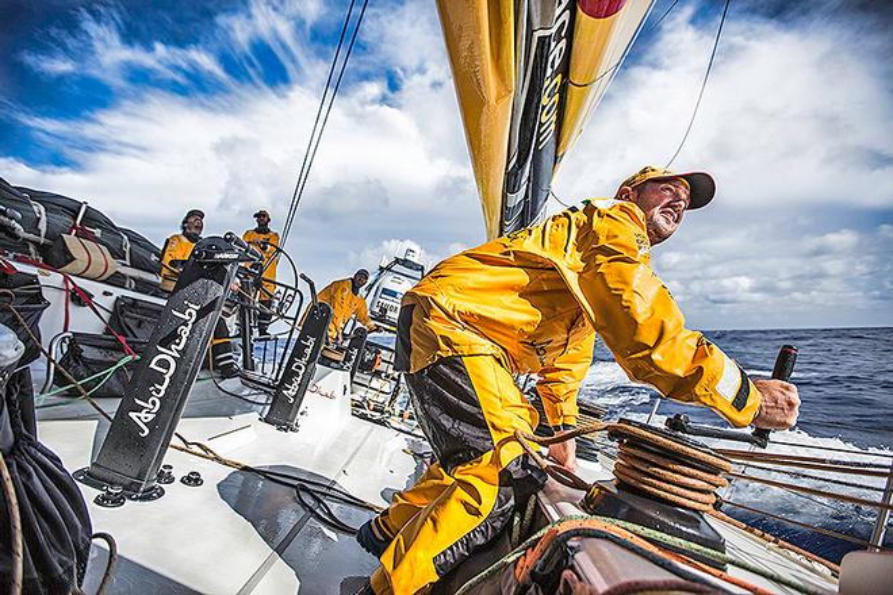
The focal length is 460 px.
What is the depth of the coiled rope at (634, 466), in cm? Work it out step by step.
Edges: (516, 435), (730, 473)
Actual size ~ 39.1 cm
Apparent size = sqrt((730 - 516)**2 + (473 - 435)**2) = 217 px
Depth = focal length * actual size / apparent size = 460 * 39.1 / 217 = 82.9 cm
